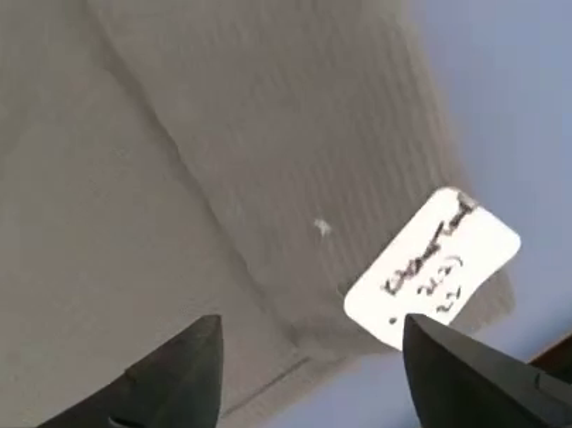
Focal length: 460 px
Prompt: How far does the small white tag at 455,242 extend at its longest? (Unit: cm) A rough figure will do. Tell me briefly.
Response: Maybe 6 cm.

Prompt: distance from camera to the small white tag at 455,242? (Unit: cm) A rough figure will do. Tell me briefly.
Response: Somewhere near 17 cm.

